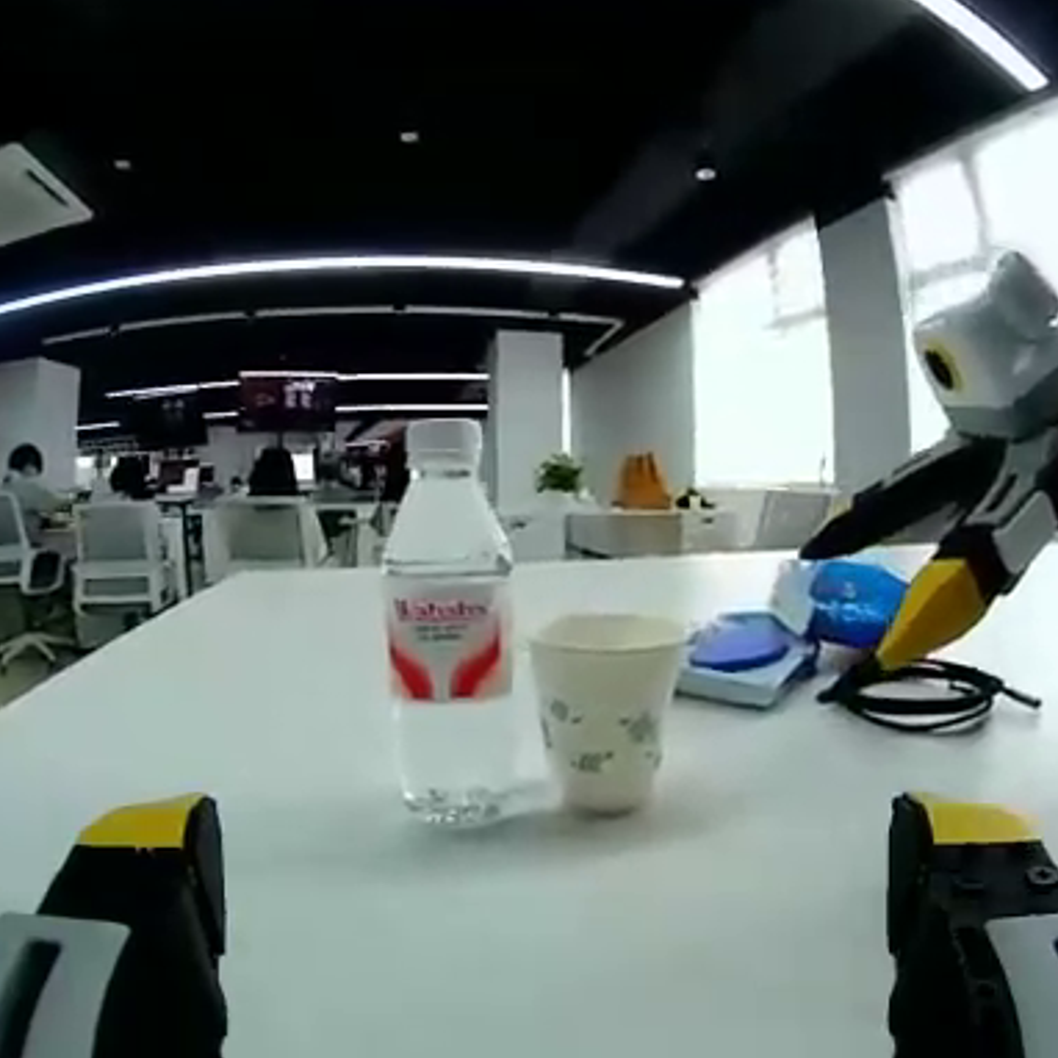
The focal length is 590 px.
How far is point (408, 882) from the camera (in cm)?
19.7
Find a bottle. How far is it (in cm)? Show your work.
Location: (447, 560)
Edge pixels: (385, 625), (507, 620)
Size in pixels = √((507 - 385)² + (625 - 620)²) = 122 px
True size ≈ 4.9 cm
Depth = focal length · true size / size in pixels = 590 · 4.9 / 122 = 23.7 cm
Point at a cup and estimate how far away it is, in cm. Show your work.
Location: (607, 666)
Edge pixels: (538, 713), (663, 713)
Size in pixels = 663 - 538 = 125 px
True size ≈ 5.5 cm
Depth = focal length · true size / size in pixels = 590 · 5.5 / 125 = 26.0 cm
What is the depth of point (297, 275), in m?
4.250
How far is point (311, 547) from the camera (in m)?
2.530
